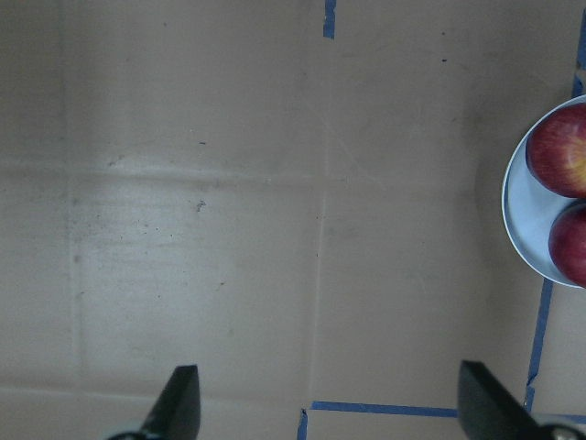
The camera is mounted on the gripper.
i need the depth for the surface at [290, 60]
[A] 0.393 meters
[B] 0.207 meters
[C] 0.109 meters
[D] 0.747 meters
[A] 0.393 meters
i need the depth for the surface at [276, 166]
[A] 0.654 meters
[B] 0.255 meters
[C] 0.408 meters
[C] 0.408 meters
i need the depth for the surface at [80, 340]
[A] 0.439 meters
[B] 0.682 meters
[A] 0.439 meters
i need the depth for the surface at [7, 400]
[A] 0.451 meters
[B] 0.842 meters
[A] 0.451 meters
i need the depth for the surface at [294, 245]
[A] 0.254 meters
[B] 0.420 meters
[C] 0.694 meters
[B] 0.420 meters
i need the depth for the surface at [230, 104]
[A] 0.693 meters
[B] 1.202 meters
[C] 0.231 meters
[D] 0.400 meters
[D] 0.400 meters
